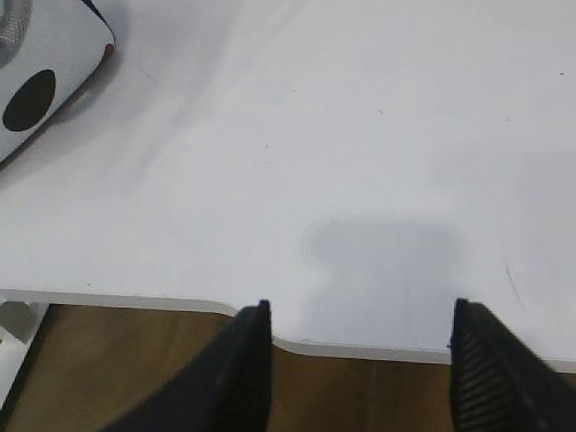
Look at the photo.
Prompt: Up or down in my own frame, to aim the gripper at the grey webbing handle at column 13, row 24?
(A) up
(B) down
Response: (A) up

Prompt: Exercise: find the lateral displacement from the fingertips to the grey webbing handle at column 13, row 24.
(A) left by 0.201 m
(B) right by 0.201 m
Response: (A) left by 0.201 m

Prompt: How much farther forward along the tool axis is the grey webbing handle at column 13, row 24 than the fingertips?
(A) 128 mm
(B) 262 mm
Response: (B) 262 mm

